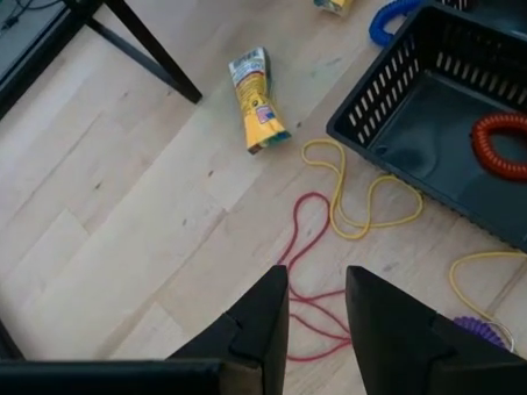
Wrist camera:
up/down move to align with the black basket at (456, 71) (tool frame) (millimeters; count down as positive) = -59
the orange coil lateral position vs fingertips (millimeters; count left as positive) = -147
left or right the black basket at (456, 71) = right
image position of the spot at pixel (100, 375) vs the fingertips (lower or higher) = lower
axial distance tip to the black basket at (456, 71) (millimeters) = 193
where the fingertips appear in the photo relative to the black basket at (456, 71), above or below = below
